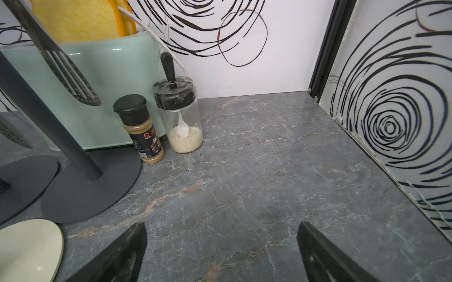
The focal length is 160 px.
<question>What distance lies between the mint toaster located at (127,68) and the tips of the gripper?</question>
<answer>9 inches</answer>
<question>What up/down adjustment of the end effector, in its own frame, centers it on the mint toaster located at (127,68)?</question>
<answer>up: 3 inches</answer>
